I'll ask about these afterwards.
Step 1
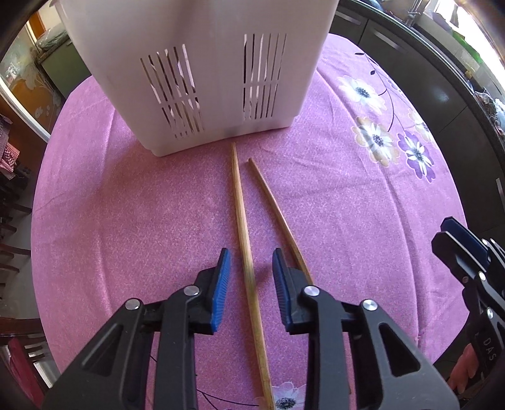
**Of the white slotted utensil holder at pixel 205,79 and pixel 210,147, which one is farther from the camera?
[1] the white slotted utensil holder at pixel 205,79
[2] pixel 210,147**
2

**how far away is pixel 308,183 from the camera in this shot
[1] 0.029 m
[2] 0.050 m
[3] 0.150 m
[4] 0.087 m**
3

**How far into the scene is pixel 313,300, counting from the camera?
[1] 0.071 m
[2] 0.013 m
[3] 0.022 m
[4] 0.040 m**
1

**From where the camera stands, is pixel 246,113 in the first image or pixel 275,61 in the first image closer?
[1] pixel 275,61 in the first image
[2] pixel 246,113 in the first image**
1

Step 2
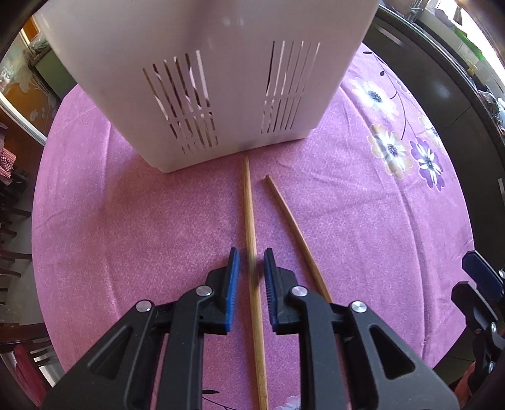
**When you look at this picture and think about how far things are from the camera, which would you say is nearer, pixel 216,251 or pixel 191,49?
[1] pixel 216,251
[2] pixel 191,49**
2

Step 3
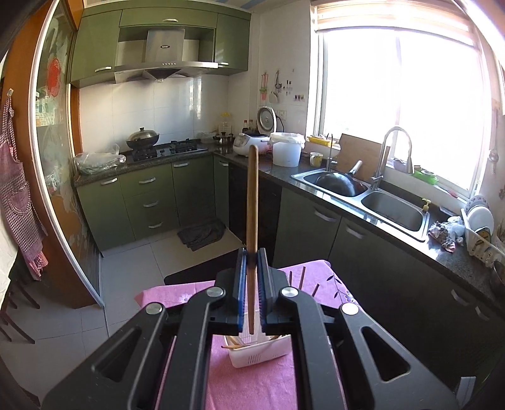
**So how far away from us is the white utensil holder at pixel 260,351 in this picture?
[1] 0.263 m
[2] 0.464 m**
1

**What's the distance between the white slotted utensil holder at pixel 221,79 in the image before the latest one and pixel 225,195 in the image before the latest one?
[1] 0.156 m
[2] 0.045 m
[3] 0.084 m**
3

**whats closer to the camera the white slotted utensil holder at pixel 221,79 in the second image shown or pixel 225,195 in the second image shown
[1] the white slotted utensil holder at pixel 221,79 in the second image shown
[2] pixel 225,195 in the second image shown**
1

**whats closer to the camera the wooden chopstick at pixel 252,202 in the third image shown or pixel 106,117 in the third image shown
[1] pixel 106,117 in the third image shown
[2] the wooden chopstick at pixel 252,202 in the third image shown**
2

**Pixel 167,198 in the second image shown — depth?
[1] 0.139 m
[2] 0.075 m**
1

